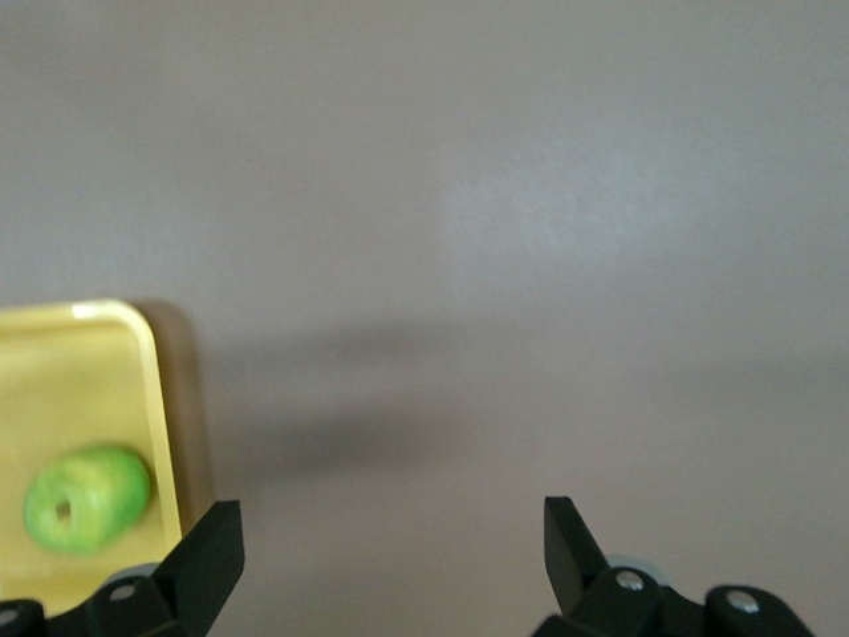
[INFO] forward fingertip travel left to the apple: 8.4 inches.
